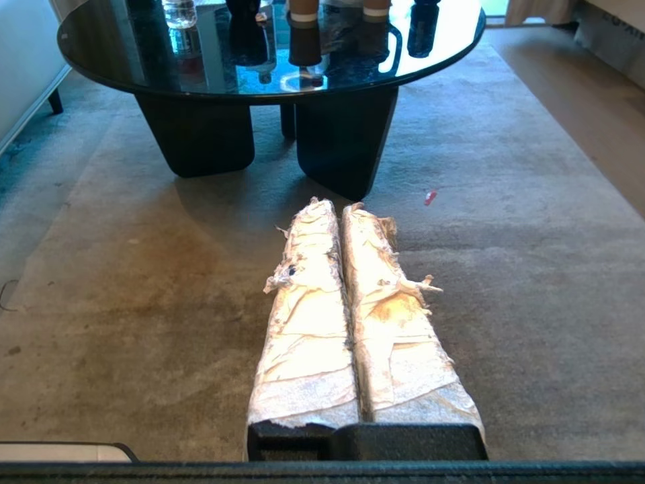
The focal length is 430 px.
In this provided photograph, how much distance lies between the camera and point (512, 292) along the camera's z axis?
0.942m

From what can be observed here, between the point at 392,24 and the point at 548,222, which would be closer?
the point at 392,24

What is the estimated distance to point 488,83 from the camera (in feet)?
5.474

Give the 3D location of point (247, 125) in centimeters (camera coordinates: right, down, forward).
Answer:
(-20.2, -31.1, 115.1)

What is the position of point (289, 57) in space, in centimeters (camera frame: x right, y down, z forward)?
(-6.0, -33.6, 78.7)

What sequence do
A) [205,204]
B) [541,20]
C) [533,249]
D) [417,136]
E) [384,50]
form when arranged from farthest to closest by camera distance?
[541,20] → [417,136] → [205,204] → [533,249] → [384,50]

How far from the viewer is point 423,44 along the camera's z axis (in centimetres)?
83.0

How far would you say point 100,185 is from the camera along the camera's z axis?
3.948ft

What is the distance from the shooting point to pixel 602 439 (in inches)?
28.58

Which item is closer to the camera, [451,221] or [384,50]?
[384,50]

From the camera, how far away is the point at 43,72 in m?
1.237

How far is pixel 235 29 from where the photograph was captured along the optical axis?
89.2cm

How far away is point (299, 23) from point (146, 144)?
694 millimetres

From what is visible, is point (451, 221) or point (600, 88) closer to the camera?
point (451, 221)

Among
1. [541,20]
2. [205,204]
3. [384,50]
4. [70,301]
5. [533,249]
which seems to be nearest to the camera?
[384,50]

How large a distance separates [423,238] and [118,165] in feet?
2.994

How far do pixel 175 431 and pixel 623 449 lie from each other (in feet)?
2.415

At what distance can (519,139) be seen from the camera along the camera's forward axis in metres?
1.386

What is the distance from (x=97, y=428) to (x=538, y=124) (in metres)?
1.497

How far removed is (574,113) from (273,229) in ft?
3.729

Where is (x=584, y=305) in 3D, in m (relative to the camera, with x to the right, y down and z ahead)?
(0.540, 0.132, 0.919)

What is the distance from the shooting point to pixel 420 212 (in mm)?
1129

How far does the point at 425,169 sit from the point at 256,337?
0.712 meters
